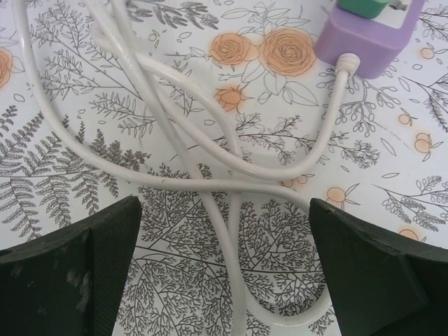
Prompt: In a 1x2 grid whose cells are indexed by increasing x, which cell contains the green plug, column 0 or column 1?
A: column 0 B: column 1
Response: B

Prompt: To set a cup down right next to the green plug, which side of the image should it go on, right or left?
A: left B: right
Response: B

